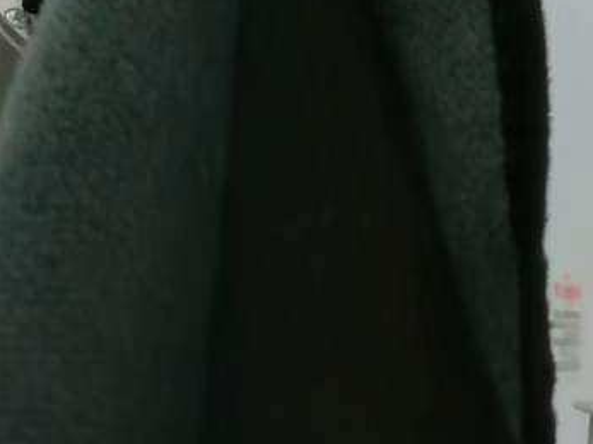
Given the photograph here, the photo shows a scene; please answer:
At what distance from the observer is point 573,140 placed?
2.521 feet

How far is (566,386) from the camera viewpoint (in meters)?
0.78

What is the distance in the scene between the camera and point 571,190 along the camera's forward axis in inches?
30.36

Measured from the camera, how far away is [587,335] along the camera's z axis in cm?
78.1
